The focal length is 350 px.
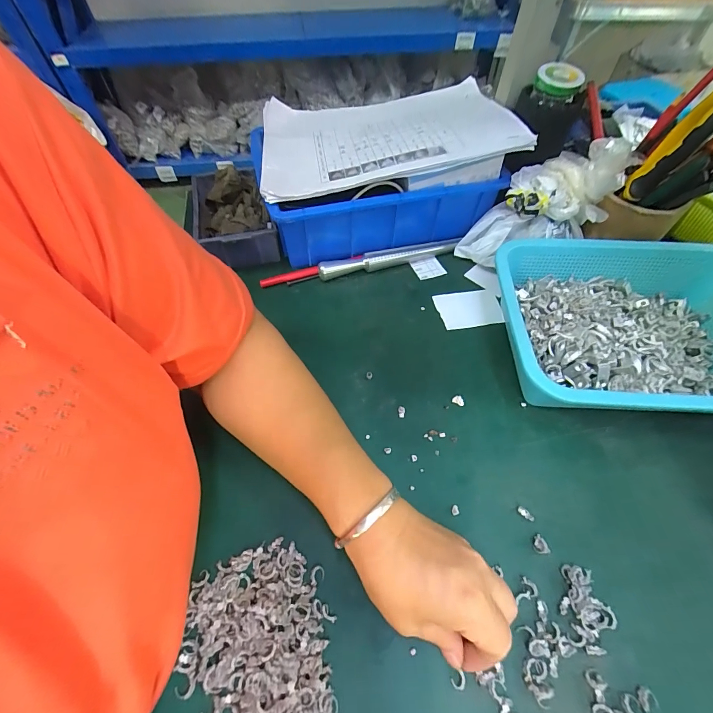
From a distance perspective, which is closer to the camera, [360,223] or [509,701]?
[509,701]

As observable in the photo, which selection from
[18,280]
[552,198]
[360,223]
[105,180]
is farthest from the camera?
[360,223]

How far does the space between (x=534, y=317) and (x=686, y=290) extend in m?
0.21

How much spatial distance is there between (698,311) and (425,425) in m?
0.34

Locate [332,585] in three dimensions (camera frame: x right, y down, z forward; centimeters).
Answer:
(-1.8, 17.3, 26.5)

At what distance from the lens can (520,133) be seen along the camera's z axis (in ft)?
1.22

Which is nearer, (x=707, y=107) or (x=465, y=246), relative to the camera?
(x=707, y=107)

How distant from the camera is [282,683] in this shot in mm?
228

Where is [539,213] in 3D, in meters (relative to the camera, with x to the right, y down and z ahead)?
(0.204, -0.159, 0.392)

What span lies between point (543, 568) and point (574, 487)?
3.04 inches

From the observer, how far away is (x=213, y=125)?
2.29 meters

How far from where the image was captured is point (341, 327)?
402 millimetres

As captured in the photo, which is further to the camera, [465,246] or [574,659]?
[465,246]

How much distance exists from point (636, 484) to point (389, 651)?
254 mm

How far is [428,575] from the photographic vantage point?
0.20 meters

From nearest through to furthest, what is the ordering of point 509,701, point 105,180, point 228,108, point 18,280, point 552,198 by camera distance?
1. point 18,280
2. point 105,180
3. point 509,701
4. point 552,198
5. point 228,108

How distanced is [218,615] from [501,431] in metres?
0.28

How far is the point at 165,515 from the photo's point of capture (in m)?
0.20

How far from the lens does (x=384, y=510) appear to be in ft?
0.74

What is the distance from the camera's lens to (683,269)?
0.37m

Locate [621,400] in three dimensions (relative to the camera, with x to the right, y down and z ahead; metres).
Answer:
(0.207, 0.034, 0.274)

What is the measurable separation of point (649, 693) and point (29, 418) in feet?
1.29

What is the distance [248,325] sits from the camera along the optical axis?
0.879 ft
